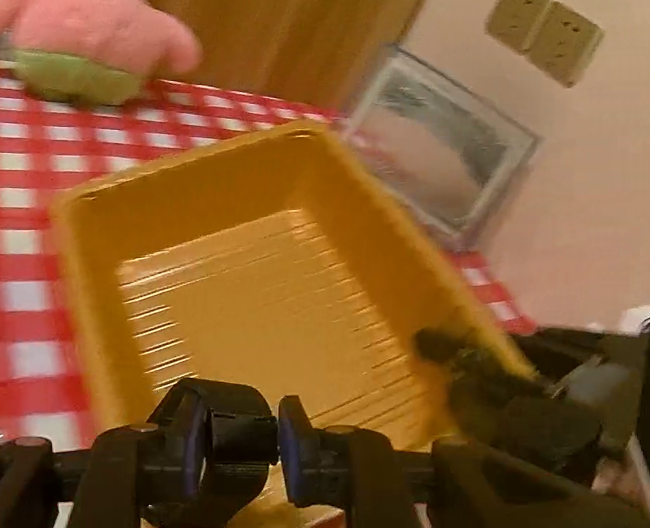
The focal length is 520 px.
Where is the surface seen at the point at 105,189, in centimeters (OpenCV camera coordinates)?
(-15.3, -5.3, 34.2)

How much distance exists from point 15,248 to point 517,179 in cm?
57.2

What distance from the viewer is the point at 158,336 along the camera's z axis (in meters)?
0.338

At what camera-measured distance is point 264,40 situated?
690 mm

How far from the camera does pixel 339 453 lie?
0.098 m

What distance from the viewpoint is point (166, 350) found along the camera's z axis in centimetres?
33.1

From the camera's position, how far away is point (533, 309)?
0.615 metres

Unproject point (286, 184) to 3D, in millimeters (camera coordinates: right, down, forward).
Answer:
(-31, -65, 424)

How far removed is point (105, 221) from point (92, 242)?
20 mm

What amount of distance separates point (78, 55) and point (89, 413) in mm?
366

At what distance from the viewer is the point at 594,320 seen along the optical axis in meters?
0.546

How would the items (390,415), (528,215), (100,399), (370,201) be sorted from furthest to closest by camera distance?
(528,215) > (370,201) > (390,415) > (100,399)

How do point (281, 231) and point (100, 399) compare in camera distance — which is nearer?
point (100, 399)

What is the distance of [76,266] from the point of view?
11.44 inches

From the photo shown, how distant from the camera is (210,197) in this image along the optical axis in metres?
0.392

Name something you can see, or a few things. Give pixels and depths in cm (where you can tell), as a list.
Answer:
- yellow tray (81, 262): 29.7 cm
- black band (221, 497)

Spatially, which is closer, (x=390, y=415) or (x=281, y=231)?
(x=390, y=415)

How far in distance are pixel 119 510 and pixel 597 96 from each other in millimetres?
641
